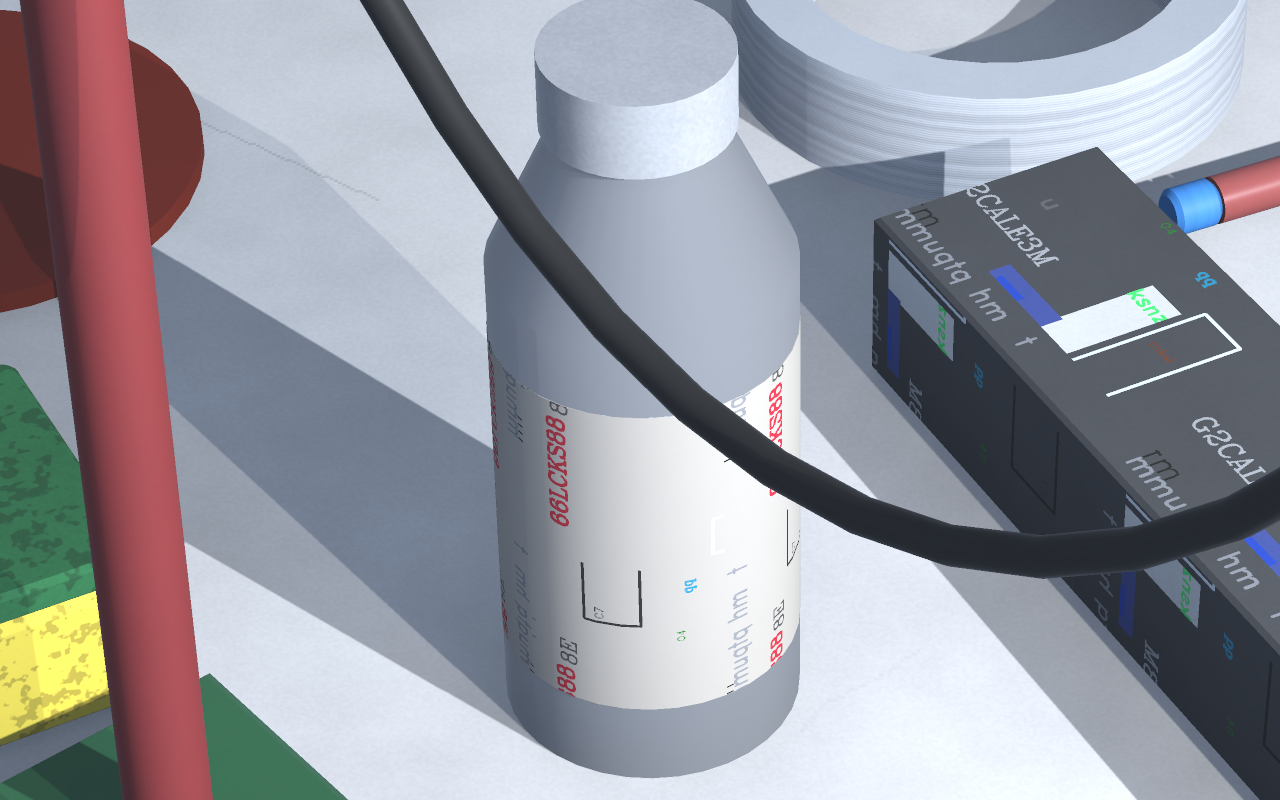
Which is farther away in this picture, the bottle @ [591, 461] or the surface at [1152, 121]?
surface at [1152, 121]
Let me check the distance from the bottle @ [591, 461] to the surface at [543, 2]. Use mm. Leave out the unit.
231
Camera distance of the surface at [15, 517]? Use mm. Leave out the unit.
730
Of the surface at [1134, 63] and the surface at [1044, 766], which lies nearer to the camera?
surface at [1044, 766]
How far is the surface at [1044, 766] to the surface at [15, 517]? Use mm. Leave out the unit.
170
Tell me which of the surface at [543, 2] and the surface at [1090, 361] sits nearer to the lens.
surface at [1090, 361]
